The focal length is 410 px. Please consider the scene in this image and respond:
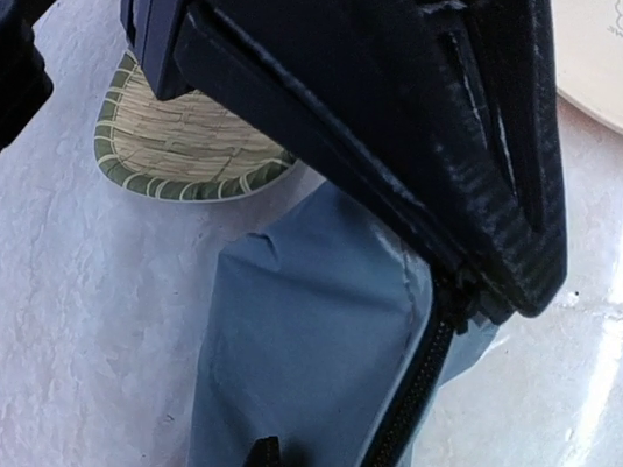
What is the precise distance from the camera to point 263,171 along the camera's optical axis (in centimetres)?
18.2

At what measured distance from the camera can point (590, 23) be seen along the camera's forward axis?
6.77 inches

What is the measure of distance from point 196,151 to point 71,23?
320 millimetres

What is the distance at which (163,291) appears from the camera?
233mm

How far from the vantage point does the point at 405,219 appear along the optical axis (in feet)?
0.212

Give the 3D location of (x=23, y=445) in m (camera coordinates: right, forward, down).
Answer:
(-0.247, 0.259, 0.179)

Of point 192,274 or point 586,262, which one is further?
point 192,274

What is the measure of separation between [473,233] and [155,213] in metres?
0.228

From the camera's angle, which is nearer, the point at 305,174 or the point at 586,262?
the point at 586,262

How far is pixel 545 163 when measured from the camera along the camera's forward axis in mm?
64

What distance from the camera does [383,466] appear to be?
0.066 m

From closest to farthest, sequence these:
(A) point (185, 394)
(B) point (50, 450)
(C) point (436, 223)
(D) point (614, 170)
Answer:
(C) point (436, 223) → (D) point (614, 170) → (A) point (185, 394) → (B) point (50, 450)

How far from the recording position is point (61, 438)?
24.3 centimetres

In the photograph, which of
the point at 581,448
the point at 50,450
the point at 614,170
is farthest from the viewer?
the point at 50,450

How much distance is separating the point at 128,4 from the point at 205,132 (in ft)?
0.535

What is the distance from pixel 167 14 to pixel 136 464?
253 millimetres

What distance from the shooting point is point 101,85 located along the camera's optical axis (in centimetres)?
31.0

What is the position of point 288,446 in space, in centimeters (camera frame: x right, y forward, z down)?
(-0.5, 8.9, 5.1)

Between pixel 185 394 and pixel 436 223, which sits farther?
pixel 185 394

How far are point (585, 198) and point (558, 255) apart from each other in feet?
0.421

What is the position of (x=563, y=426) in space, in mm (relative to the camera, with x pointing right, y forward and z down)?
(111, 144, 83)

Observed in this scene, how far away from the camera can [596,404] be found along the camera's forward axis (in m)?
0.140
